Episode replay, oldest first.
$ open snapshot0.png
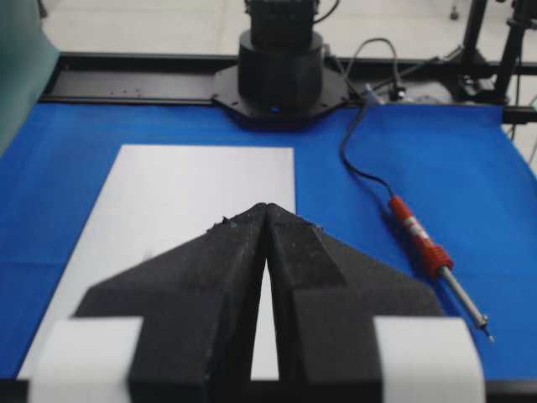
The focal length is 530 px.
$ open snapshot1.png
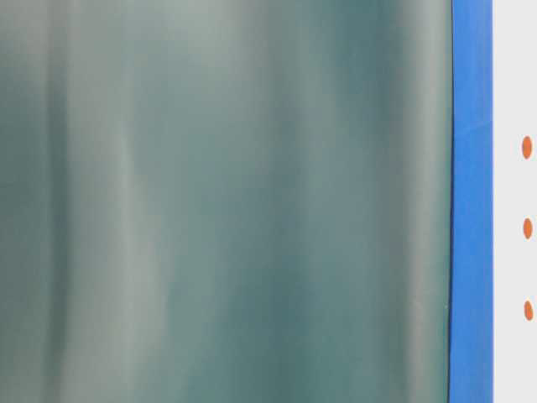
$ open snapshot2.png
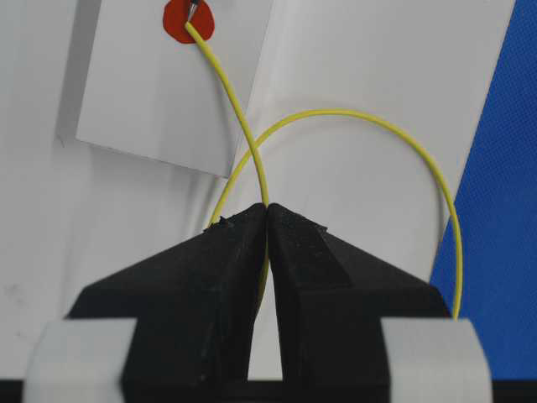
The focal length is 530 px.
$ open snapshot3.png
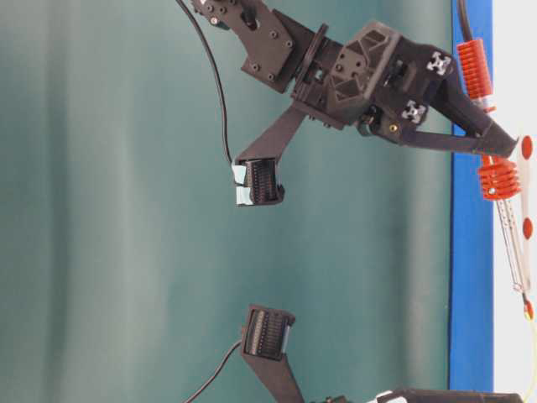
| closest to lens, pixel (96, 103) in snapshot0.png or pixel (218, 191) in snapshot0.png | Pixel (218, 191) in snapshot0.png. |
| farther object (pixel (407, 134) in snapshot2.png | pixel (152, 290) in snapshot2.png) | Pixel (407, 134) in snapshot2.png. |
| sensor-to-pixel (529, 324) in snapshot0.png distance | 45.0 cm. |
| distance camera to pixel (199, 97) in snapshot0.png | 75.2 cm. |
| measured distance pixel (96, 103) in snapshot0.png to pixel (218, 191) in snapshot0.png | 27.7 cm. |
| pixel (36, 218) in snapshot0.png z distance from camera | 55.3 cm. |
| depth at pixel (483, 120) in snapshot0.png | 72.3 cm. |
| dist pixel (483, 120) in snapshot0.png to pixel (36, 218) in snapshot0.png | 57.7 cm. |
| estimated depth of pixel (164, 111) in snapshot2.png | 18.2 cm. |
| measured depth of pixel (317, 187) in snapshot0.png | 59.7 cm. |
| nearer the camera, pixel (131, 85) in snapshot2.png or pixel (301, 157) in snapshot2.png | Pixel (131, 85) in snapshot2.png. |
